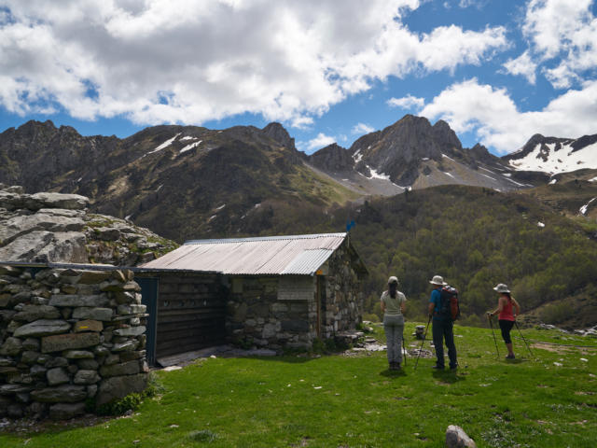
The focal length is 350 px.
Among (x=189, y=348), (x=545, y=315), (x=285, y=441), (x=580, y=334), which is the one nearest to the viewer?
(x=285, y=441)

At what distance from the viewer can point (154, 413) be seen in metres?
7.52

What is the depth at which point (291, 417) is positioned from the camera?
23.5 feet

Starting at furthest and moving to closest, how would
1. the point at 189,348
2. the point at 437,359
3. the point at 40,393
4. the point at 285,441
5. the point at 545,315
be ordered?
1. the point at 545,315
2. the point at 189,348
3. the point at 437,359
4. the point at 40,393
5. the point at 285,441

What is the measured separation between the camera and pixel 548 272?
144 feet

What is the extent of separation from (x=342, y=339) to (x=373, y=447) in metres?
10.5

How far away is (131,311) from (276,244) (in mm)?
11051

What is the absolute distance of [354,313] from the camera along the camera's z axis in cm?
2019

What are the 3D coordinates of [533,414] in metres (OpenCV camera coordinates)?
(4.36, 3.54, 6.55)

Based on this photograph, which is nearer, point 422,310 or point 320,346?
point 320,346

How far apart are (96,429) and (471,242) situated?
6040 centimetres

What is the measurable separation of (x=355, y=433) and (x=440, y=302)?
540cm

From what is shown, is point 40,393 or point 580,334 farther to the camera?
point 580,334

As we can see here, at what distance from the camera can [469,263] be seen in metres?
52.2

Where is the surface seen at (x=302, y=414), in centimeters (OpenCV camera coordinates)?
(9, 394, 729)

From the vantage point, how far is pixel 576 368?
1003cm

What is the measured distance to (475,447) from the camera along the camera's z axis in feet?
17.2

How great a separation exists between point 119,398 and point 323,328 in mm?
9378

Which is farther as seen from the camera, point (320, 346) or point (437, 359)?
point (320, 346)

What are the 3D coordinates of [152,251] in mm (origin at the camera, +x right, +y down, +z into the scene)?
(-9590, 1808, 23156)

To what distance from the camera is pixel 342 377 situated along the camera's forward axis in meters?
10.4

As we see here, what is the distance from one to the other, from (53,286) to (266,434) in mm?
5484

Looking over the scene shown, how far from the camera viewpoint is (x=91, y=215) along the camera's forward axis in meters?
24.8
